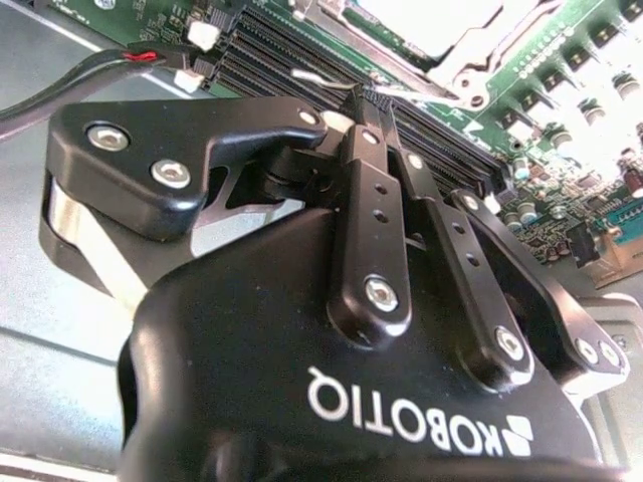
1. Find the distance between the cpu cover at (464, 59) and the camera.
around 14.6 cm
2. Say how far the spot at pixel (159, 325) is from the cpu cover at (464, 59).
around 14.3 cm
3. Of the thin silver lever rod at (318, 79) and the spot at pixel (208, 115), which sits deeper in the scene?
the thin silver lever rod at (318, 79)
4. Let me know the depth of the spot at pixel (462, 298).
around 7.3 cm
